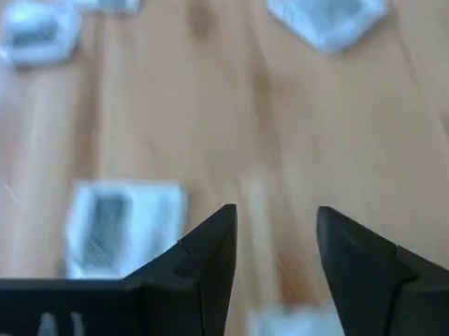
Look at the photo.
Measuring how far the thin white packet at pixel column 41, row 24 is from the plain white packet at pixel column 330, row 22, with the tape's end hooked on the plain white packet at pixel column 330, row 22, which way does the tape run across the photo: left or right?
Left
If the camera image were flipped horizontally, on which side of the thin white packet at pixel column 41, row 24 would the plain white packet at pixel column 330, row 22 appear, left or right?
Left
